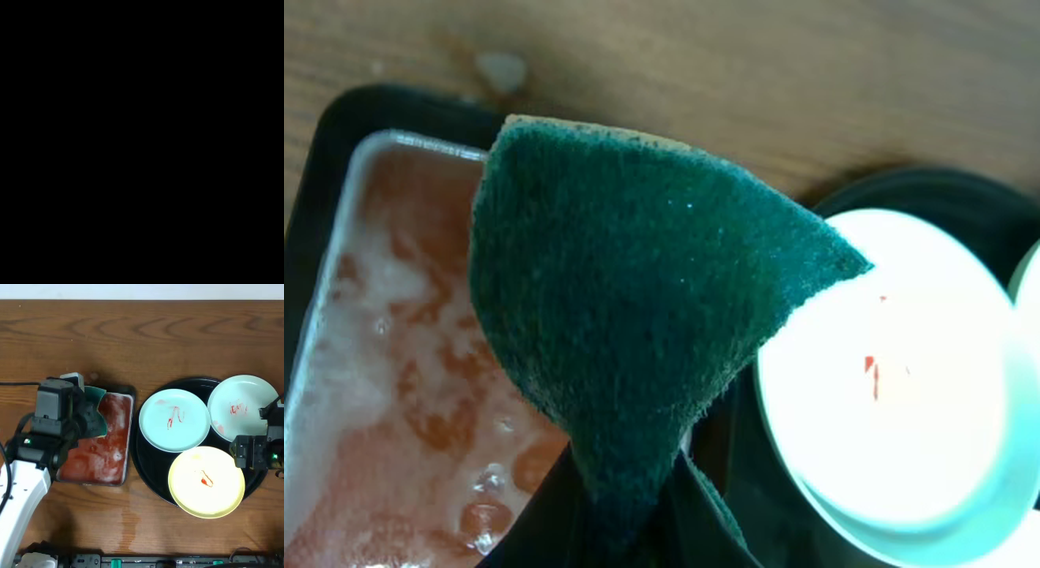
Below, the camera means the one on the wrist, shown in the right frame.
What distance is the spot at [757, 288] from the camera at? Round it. Roughly 8 cm
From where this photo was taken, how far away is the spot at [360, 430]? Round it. Roughly 20 cm
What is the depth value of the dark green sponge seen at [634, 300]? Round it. Roughly 7 cm
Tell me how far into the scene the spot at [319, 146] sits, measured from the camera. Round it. Roughly 20 cm
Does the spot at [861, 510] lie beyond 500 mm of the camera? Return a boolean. False
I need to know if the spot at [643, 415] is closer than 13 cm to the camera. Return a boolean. True
